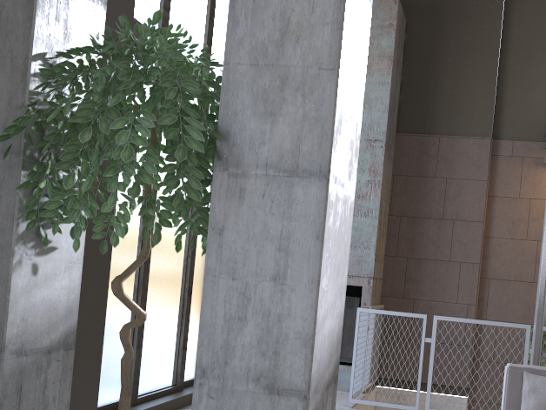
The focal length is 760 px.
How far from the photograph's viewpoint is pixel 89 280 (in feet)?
16.6

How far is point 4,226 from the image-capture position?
2.83 metres

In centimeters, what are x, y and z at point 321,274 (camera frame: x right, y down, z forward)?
(16, 23, 251)

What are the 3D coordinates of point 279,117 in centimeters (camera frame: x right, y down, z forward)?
(2, -29, 259)

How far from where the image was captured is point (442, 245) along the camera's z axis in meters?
9.20

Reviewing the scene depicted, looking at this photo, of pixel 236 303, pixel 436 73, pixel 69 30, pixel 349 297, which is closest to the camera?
pixel 236 303

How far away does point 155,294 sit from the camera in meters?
6.53

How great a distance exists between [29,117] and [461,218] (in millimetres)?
7200

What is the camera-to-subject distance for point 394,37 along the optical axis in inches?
348

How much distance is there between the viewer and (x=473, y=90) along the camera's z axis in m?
9.32

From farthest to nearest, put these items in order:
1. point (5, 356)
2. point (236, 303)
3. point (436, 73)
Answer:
point (436, 73) → point (5, 356) → point (236, 303)

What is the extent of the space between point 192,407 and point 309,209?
784mm

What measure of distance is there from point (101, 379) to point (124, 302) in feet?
10.0

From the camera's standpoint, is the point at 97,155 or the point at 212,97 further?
the point at 212,97

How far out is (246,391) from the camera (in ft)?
8.26

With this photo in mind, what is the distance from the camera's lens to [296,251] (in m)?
2.53

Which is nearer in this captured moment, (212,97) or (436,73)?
(212,97)

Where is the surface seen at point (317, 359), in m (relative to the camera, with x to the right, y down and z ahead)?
(0.15, 0.52, 2.55)

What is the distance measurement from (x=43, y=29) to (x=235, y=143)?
90 centimetres

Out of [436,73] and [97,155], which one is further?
[436,73]

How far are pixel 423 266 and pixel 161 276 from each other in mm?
3833

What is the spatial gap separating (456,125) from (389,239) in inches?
63.3

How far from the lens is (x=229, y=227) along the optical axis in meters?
2.60
